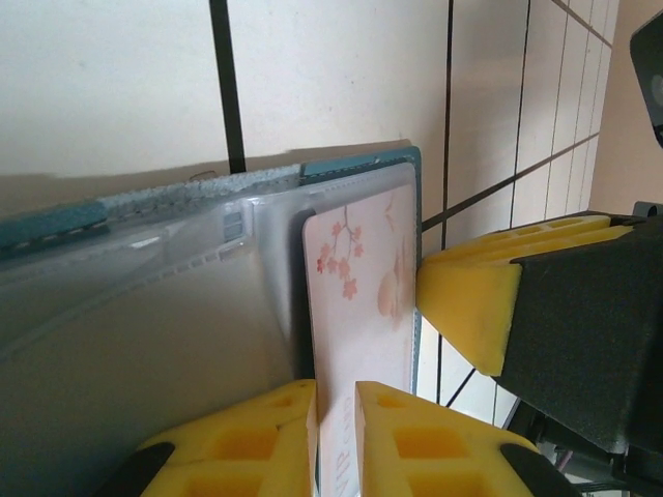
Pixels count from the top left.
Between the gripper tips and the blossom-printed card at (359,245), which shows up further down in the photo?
The gripper tips
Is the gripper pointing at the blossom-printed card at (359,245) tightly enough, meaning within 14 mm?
No
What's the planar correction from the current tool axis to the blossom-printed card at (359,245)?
Right 6 mm, then up 27 mm
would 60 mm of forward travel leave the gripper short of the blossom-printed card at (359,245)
No
